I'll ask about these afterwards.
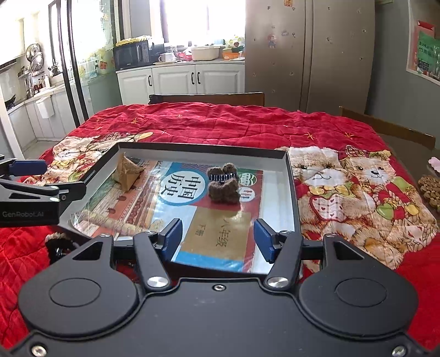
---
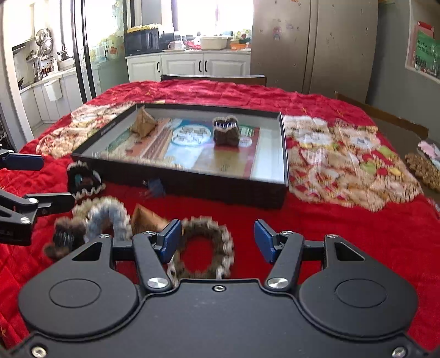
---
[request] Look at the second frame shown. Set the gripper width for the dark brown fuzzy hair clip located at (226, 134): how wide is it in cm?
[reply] 4.3 centimeters
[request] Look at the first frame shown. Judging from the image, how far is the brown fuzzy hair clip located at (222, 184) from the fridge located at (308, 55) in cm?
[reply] 125.9 centimeters
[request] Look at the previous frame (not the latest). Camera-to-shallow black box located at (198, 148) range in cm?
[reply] 34.6 centimeters
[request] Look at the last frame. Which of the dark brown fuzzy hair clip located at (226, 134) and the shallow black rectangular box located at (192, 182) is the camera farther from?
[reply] the dark brown fuzzy hair clip
